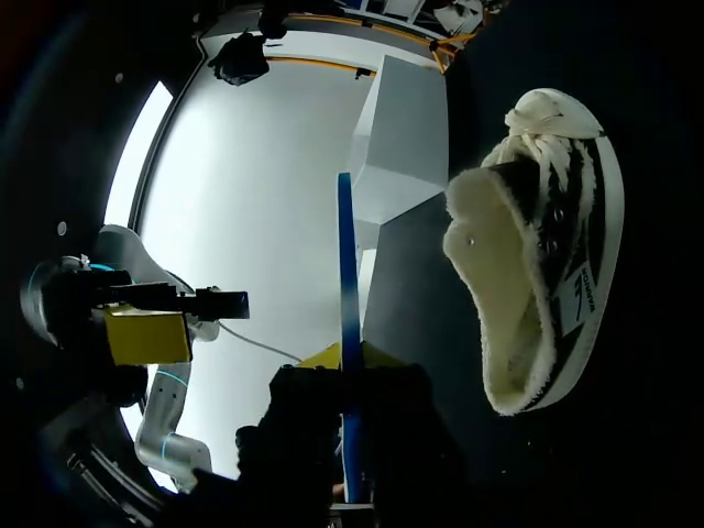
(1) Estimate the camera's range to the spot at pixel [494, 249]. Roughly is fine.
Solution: 133 mm
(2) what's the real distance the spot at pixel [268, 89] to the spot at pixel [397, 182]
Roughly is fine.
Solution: 1779 mm
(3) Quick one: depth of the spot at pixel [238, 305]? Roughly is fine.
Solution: 157 mm
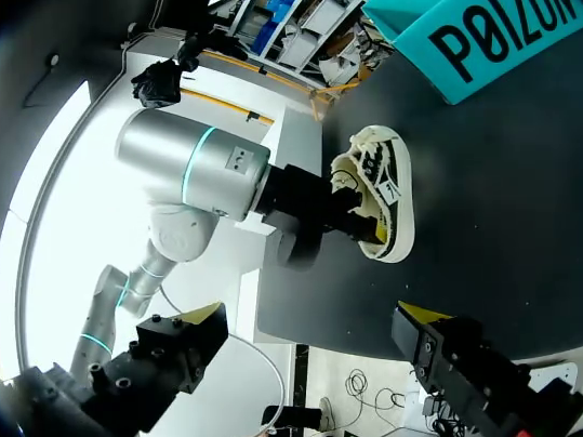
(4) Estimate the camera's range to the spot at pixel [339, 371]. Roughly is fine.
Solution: 1276 mm
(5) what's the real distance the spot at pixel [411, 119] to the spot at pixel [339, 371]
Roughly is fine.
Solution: 1541 mm
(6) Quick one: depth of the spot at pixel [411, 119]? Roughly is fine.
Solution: 355 mm
